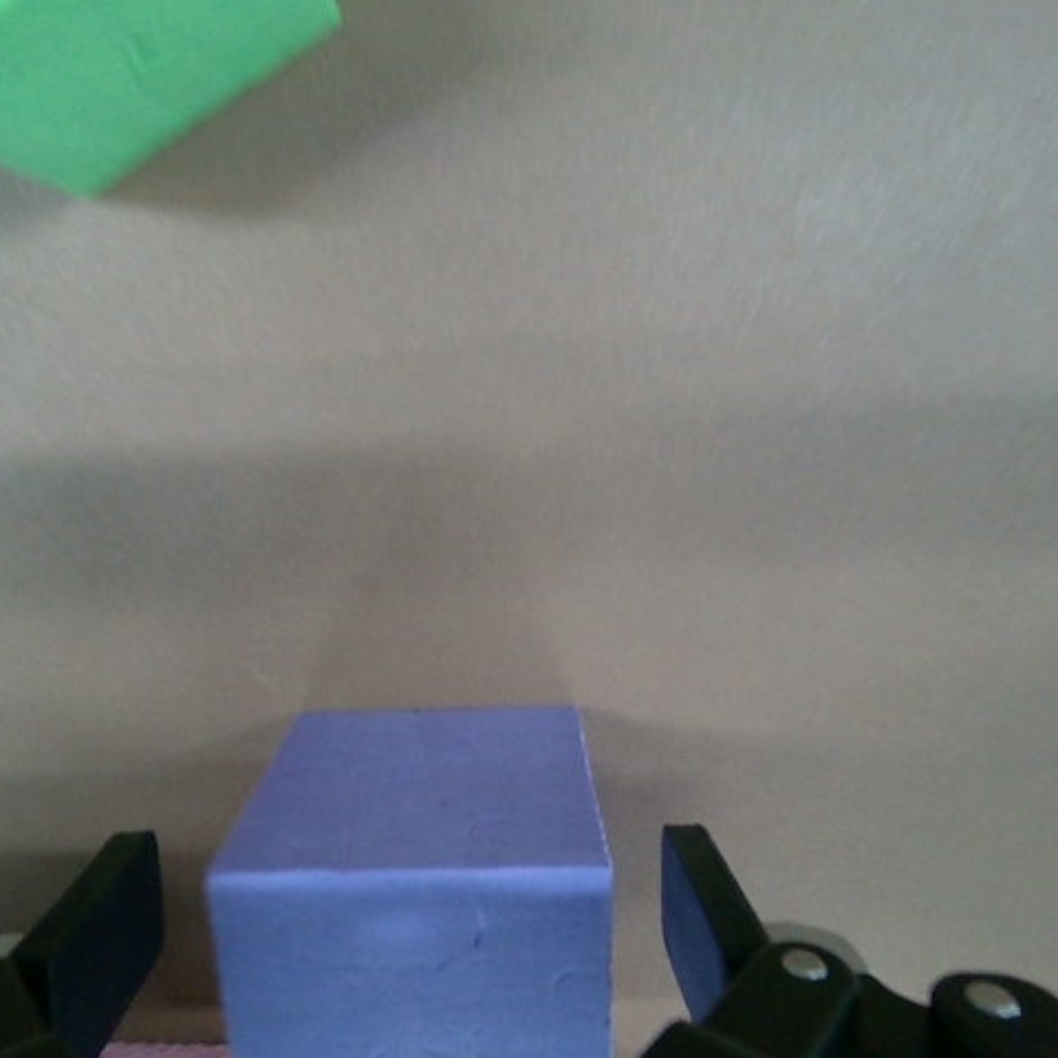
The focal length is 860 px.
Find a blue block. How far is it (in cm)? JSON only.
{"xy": [411, 880], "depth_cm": 11.7}
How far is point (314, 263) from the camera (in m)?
0.165
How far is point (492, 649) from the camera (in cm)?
17.8
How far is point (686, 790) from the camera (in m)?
0.183
